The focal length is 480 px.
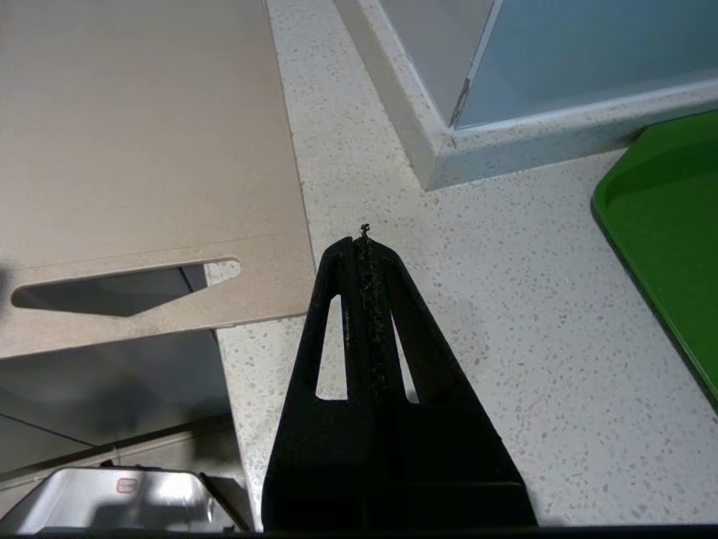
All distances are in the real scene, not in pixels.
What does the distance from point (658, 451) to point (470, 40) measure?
26.4 centimetres

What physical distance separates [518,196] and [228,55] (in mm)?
267

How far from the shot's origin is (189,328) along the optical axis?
293 mm

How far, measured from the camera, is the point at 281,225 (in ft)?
1.098

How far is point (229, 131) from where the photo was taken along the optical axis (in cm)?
36.7

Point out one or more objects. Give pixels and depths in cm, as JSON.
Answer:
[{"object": "worktop", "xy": [506, 314], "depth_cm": 32.7}]

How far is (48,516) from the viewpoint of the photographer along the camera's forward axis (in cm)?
83.7

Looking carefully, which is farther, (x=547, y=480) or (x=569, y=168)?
(x=569, y=168)

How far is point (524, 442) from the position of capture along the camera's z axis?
290 millimetres

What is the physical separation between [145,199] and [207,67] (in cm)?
13.9

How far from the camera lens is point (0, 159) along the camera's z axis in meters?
0.330

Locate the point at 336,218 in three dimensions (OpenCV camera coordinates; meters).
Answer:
(-0.016, -0.037, 0.345)

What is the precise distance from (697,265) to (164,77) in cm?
42.6

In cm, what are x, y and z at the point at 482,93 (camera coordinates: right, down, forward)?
(7.7, -11.2, 31.5)

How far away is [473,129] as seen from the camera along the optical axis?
0.344 metres

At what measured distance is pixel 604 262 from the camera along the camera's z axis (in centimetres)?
35.5
